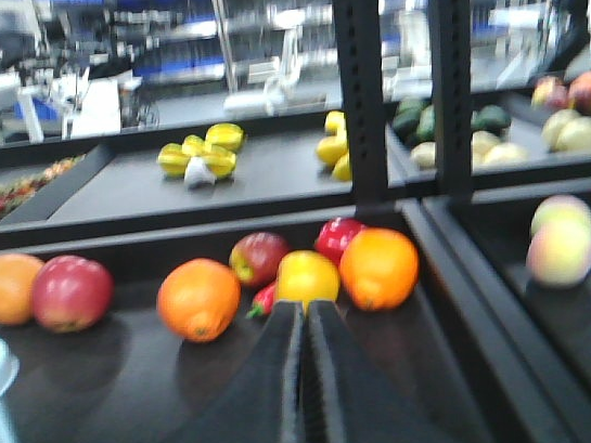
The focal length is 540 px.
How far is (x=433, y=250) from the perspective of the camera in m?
0.616

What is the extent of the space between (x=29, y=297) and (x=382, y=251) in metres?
0.446

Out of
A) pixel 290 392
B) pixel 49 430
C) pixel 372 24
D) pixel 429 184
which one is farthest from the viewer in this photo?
pixel 429 184

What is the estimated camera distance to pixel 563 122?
1013mm

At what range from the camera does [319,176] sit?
3.706ft

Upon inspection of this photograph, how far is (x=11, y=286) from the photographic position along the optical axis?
0.692m

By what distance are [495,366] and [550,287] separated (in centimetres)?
25.6

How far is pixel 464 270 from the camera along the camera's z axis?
58.1cm

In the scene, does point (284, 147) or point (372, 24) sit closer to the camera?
point (372, 24)

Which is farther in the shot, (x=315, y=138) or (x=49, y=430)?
(x=315, y=138)

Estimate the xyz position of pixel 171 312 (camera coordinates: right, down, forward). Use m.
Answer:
(-0.134, 0.099, 0.596)

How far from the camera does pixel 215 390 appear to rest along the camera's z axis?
54.8cm

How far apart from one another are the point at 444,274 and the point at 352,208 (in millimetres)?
228

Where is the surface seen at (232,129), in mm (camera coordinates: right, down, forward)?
(-162, -242, 1408)

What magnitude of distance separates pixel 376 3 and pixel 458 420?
502 millimetres

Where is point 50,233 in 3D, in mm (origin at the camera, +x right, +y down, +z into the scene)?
(-391, 18, 880)

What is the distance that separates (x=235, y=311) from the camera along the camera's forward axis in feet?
2.085

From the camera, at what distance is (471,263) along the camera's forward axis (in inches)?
22.97

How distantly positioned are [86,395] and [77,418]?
0.033 m

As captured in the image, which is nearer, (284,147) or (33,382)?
(33,382)

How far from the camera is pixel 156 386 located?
57.0 centimetres

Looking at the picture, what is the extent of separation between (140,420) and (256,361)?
0.484 metres

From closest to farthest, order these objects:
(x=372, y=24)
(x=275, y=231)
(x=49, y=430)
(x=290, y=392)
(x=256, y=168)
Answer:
(x=290, y=392) → (x=49, y=430) → (x=372, y=24) → (x=275, y=231) → (x=256, y=168)
